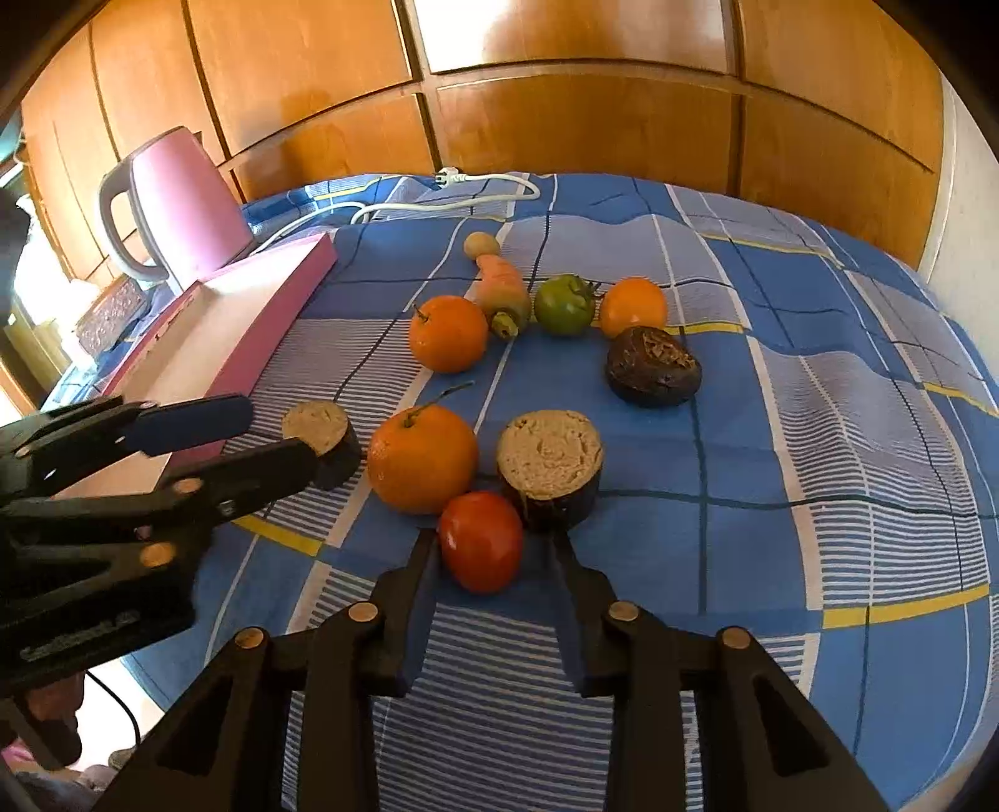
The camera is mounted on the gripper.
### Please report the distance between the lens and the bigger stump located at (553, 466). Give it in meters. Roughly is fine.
Close to 0.11 m.

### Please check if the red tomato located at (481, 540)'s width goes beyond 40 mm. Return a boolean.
False

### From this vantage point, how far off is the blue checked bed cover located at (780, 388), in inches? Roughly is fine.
About 6 in from the camera.

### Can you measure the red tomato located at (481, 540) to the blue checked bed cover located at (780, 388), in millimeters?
Around 160 mm, point to point.

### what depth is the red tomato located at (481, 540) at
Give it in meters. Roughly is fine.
About 0.10 m from the camera.

